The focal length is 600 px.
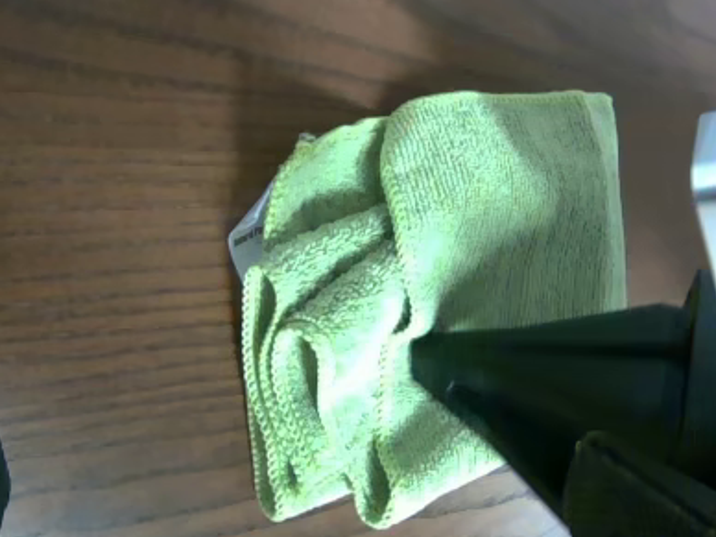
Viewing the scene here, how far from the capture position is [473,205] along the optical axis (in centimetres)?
20.1

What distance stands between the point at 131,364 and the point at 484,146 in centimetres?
13.2

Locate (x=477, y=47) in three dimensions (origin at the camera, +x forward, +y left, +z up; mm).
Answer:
(250, -48, 91)

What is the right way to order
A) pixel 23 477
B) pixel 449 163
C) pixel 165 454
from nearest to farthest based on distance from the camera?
pixel 23 477, pixel 165 454, pixel 449 163

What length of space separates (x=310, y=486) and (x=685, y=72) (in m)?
0.30

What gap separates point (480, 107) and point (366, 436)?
115mm

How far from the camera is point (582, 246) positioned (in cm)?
22.3

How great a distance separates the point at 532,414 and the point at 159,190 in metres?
0.12

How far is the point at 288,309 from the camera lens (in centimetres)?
17.6

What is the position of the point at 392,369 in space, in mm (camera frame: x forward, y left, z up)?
(193, -10, -32)

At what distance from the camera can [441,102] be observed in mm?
201

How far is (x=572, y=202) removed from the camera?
0.22m

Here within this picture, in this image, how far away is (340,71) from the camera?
0.687 ft

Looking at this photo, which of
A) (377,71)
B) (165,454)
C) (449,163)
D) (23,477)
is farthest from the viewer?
(377,71)

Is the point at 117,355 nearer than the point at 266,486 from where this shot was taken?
Yes

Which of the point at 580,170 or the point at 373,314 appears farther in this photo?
the point at 580,170

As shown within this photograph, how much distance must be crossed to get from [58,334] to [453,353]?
11.5 cm

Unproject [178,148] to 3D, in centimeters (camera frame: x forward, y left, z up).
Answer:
(17.5, 5.4, 3.6)

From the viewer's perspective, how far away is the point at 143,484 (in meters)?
0.17

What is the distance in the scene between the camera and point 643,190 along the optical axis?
1.069 feet

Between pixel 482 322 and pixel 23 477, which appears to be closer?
pixel 23 477

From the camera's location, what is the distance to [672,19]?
0.34m
